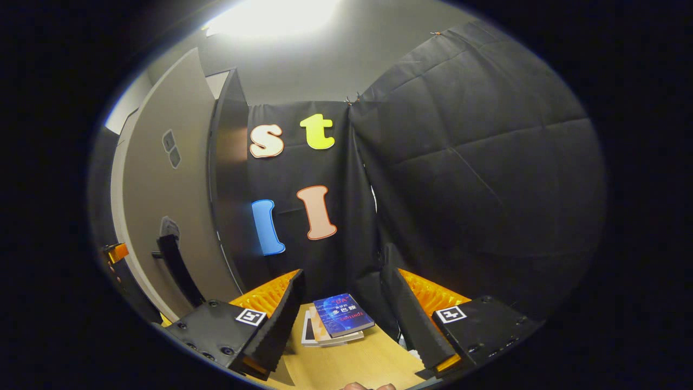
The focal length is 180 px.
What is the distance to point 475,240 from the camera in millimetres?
399

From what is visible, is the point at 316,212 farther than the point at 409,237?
Yes

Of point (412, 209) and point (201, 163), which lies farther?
point (412, 209)

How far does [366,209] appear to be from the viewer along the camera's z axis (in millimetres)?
932

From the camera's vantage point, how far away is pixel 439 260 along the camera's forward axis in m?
0.561

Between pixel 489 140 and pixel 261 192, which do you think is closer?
pixel 489 140

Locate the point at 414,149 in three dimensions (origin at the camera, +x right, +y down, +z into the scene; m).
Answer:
(0.234, -0.197, 0.557)

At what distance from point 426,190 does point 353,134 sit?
2.126 feet

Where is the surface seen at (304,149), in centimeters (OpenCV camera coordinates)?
(-24.5, -31.6, 91.3)

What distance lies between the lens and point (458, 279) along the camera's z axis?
18.58 inches

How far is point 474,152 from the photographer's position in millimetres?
347

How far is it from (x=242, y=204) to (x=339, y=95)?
3.406 ft

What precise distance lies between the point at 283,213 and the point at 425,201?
66.3 centimetres

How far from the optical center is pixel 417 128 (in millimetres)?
521

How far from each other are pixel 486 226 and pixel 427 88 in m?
0.511

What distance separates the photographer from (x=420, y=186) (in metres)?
0.577

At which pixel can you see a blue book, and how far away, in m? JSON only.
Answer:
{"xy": [342, 315], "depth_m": 0.519}

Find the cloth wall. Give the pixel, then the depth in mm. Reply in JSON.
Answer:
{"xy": [476, 179], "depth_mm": 362}

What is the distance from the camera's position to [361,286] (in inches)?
36.87
